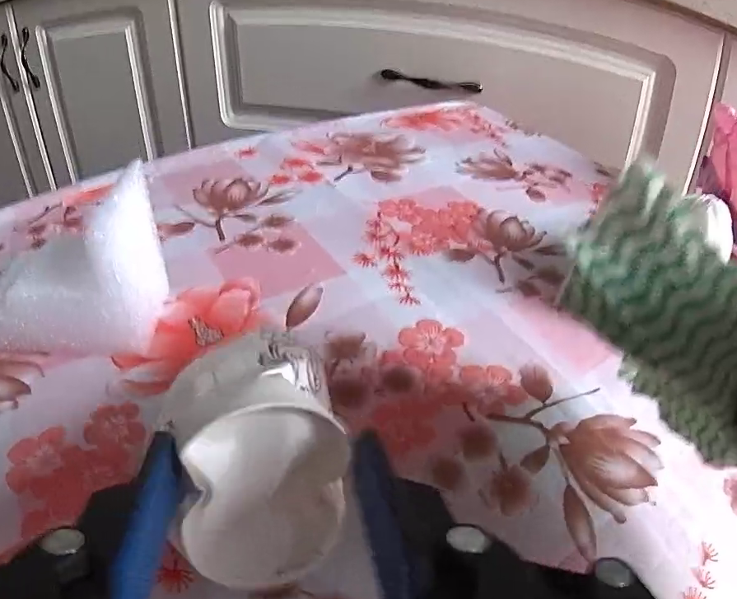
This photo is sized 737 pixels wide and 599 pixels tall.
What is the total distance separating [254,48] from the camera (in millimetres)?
633

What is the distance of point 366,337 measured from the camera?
0.221m

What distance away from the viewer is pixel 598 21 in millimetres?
487

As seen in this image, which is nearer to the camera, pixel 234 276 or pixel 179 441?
pixel 179 441

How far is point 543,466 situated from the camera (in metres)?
0.174

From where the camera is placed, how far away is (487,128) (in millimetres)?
445

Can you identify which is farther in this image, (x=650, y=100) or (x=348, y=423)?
(x=650, y=100)

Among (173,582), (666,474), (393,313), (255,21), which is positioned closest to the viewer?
(173,582)

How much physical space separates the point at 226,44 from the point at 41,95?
43.1 cm

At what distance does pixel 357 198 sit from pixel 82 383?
198mm

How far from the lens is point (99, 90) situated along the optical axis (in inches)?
28.82

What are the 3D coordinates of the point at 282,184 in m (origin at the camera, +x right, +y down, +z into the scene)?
(-0.055, -0.077, 0.330)

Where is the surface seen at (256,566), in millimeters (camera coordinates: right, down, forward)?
(-25, 66, 111)

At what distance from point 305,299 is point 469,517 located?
0.414 feet

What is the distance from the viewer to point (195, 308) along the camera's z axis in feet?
0.747

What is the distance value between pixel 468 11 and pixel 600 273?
1.756 feet

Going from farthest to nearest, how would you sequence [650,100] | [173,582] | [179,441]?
[650,100]
[173,582]
[179,441]

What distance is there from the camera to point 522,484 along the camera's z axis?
168mm

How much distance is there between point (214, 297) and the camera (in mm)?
235

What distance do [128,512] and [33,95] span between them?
3.293ft

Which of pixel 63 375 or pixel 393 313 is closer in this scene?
pixel 63 375

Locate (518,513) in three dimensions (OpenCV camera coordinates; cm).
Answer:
(5.4, 7.1, 15.9)

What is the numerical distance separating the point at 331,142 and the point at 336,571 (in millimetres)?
328
